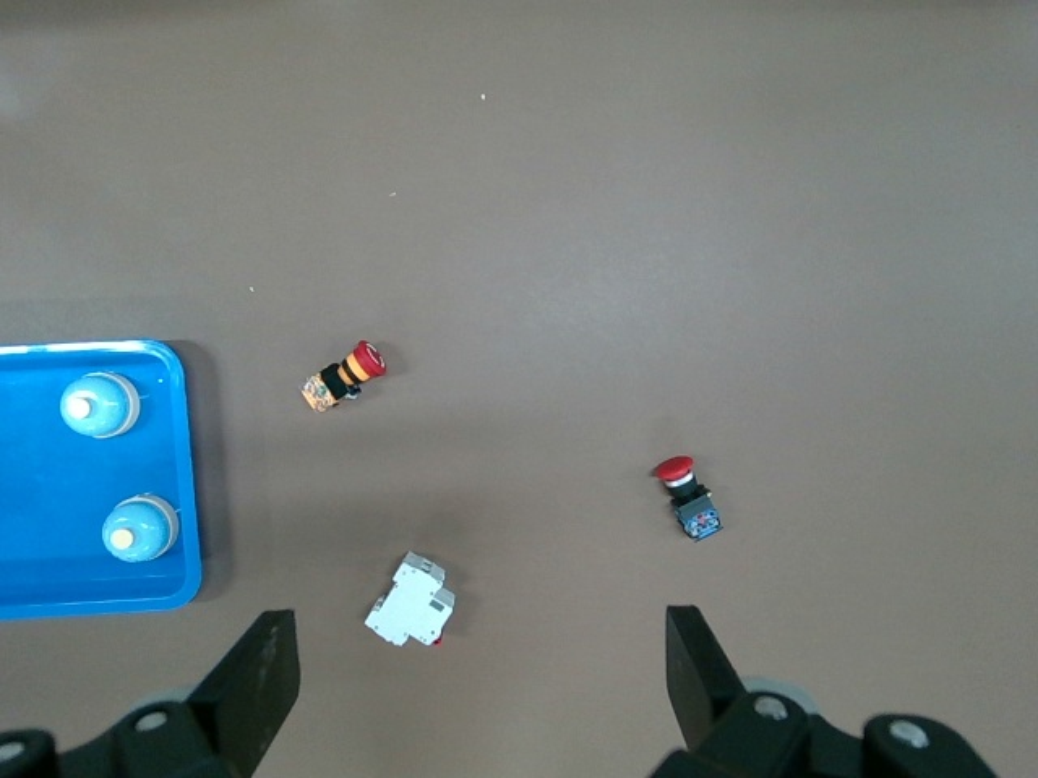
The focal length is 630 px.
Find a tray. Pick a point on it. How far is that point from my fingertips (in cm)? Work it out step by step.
Where the fingertips would meet: at (481, 619), depth ~ 16.4 cm
Tray: at (62, 478), depth ~ 62.6 cm
Ahead = object depth - fingertip depth = 62.6 - 16.4 = 46.2 cm
Right of the fingertips ~ -45.3 cm
Down from the fingertips ~ 2.8 cm
Straight-line distance = sqrt(ahead**2 + right**2 + down**2) = sqrt(46.2**2 + (-45.3)**2 + 2.8**2) = 64.8 cm
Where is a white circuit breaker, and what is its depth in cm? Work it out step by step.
Position in the image: (416, 608)
Opposite edges: (394, 643), (438, 565)
Apparent span = sqrt((438 - 394)**2 + (643 - 565)**2) = 90 px
Real span ~ 8.4 cm
Depth = focal length * real span / apparent span = 630 * 8.4 / 90 = 58.8 cm
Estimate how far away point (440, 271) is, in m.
0.616
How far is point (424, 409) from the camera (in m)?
0.626
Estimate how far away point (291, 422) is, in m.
0.625
